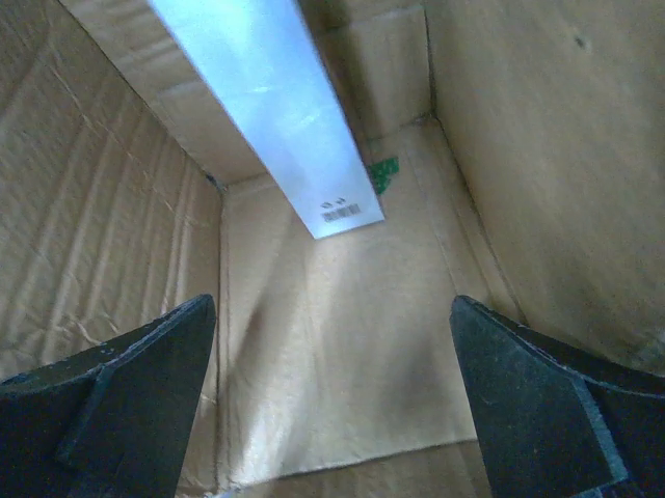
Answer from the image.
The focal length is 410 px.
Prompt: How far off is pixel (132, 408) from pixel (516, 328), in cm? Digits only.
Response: 9.7

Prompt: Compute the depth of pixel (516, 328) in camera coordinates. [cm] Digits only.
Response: 10.9

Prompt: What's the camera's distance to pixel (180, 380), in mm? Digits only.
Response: 116

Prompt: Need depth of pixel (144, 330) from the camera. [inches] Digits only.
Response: 4.3

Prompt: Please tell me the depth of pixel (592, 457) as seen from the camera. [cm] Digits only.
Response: 6.8

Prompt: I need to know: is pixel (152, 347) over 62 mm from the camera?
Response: yep

